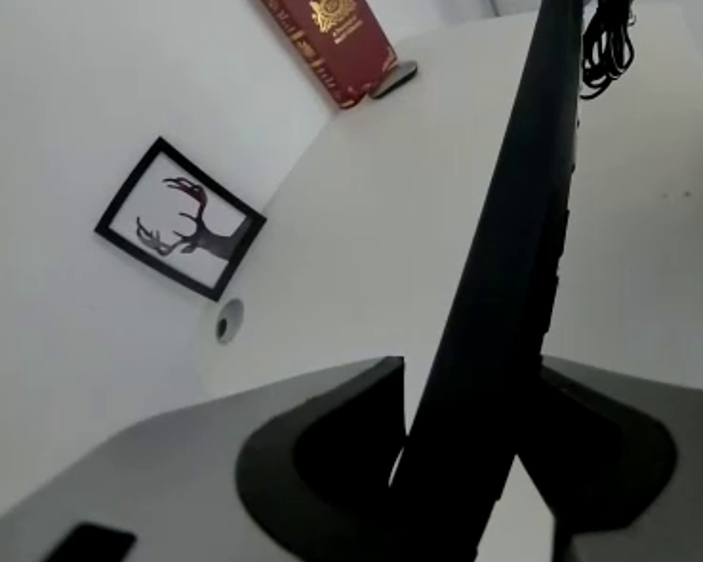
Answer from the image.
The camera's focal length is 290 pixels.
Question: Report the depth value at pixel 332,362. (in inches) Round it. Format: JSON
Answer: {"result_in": 12}

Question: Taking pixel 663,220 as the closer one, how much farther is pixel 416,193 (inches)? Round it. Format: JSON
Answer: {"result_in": 7}

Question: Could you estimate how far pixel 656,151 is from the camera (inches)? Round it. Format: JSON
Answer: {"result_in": 6}

